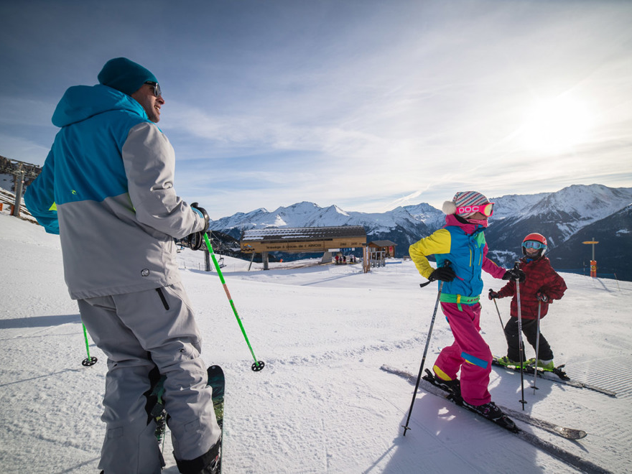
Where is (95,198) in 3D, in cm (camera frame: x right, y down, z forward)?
(-119, -21, 150)

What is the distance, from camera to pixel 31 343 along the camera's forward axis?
2957 mm

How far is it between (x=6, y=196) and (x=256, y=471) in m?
30.6

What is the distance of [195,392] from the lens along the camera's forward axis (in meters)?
1.50

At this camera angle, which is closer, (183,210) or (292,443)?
(183,210)

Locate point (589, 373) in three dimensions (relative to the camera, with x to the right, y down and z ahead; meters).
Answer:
(3.55, 1.78, 3.53)

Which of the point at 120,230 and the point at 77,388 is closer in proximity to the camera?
the point at 120,230

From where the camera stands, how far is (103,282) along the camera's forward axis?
4.65 ft

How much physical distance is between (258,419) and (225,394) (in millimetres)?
501

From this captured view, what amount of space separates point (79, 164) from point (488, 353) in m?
3.45

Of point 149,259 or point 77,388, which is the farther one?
point 77,388

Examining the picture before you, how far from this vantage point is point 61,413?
2061 millimetres

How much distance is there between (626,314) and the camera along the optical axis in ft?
24.2

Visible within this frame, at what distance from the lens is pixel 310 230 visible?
82.1 feet

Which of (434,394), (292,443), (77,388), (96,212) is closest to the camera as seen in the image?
(96,212)

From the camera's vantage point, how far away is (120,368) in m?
1.50

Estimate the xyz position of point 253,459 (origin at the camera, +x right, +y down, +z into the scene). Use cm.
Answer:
(-42, 149, 184)

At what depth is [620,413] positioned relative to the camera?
2562mm

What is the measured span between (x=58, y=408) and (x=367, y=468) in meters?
2.33

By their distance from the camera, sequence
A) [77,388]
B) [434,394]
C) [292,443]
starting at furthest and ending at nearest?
1. [434,394]
2. [77,388]
3. [292,443]

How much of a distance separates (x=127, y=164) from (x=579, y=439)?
12.3 ft

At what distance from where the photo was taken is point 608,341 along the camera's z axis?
16.0 ft

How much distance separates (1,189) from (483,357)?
120 feet
